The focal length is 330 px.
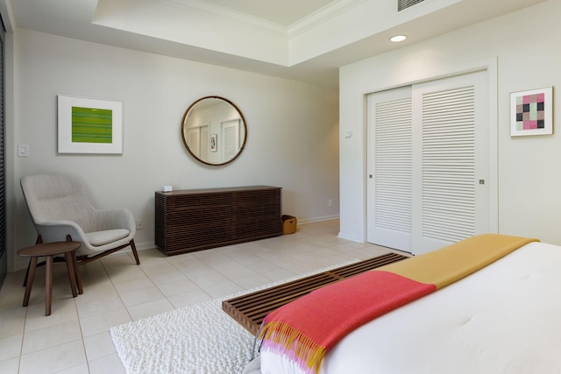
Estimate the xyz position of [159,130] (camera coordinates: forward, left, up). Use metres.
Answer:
(4.18, 1.53, 0.73)

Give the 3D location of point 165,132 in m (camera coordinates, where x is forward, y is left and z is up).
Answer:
(4.21, 1.48, 0.70)

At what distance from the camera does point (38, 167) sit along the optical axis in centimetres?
346

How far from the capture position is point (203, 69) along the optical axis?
14.7 ft

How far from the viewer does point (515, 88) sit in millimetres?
2887

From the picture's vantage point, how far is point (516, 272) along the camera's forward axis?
1556 mm

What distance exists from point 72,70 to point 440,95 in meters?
4.00

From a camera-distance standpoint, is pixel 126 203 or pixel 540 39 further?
pixel 126 203

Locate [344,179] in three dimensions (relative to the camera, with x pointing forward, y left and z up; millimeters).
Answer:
(4633, -898, 99)

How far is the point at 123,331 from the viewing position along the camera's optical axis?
2.09m

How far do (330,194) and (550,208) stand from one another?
3.58 metres

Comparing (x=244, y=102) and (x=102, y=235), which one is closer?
(x=102, y=235)

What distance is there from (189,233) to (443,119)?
3.13 metres

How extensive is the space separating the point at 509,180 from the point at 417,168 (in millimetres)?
921

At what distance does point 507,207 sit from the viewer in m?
2.98

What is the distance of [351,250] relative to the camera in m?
4.00

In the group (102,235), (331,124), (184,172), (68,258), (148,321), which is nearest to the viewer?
(148,321)

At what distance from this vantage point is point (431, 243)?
3.61 metres

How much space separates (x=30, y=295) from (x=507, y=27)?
4651 mm

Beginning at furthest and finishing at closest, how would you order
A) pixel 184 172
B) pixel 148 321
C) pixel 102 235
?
pixel 184 172, pixel 102 235, pixel 148 321

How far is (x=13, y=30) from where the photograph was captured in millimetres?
3205

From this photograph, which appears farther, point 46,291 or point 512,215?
point 512,215

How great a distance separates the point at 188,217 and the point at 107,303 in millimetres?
1517
